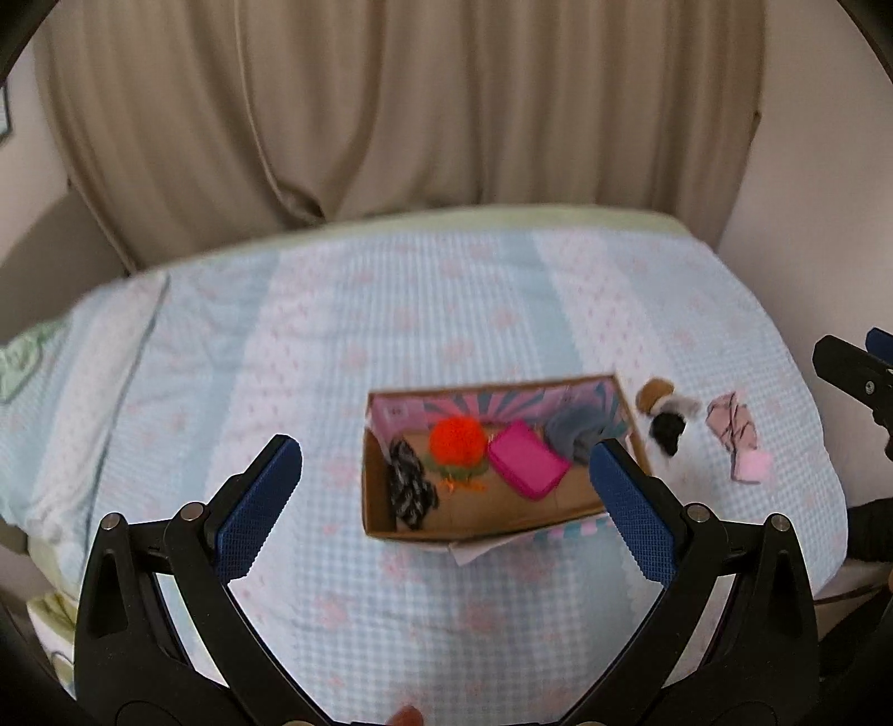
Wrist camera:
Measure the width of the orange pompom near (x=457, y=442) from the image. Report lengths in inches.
I'd say 3in.
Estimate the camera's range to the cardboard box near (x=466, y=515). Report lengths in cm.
Roughly 41cm.
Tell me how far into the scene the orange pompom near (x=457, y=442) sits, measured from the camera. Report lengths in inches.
The camera is 17in from the orange pompom near (x=457, y=442).
